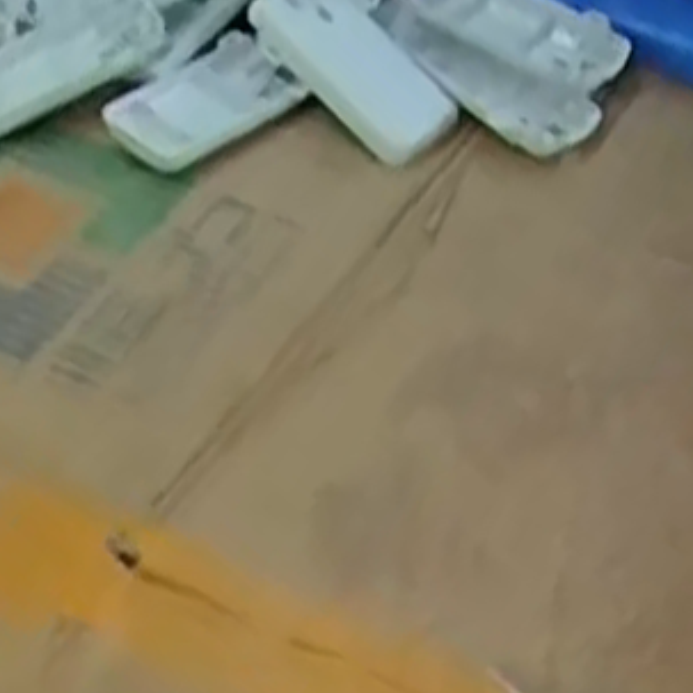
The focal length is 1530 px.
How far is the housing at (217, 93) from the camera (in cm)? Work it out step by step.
Edge pixels: (124, 150), (273, 61)
Real span ≈ 7.2 cm
Span in pixels = √((273 − 124)² + (150 − 61)²) = 174 px
Depth = focal length × real span ÷ span in pixels = 1530 × 7.2 ÷ 174 = 63.3 cm
